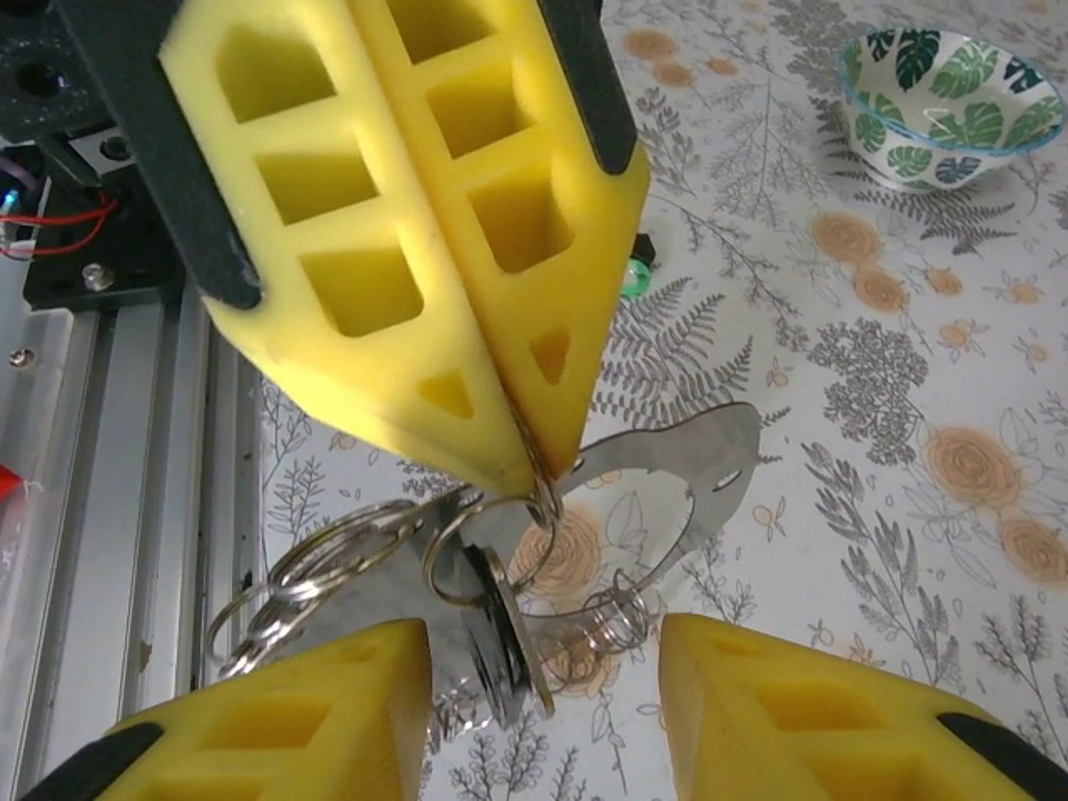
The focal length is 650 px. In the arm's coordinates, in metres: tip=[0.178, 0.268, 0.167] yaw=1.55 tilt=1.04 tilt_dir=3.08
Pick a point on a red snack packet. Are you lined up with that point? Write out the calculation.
Red snack packet: pixel (9, 479)
Spot straight below the gripper: (513, 760)
Error right in the image ≈ -0.200 m
Error up in the image ≈ 0.097 m
Image right, in the arm's axes = (cos(yaw), sin(yaw)) = (cos(1.55), sin(1.55)) = (0.021, 1.000)
Image up, in the arm's axes = (-sin(yaw), cos(yaw)) = (-1.000, 0.021)
Move = error right × image right + error up × image up = -0.200 × (0.021, 1.000) + 0.097 × (-1.000, 0.021) = (-0.101, -0.198) m
New position = tip + move = (0.178, 0.268) + (-0.101, -0.198) = (0.077, 0.070) m
Distance to move = √((-0.101)² + (-0.198)²) = 0.222 m
Lined up (within 0.02 m)? 0.222 ≥ 0.02, so no
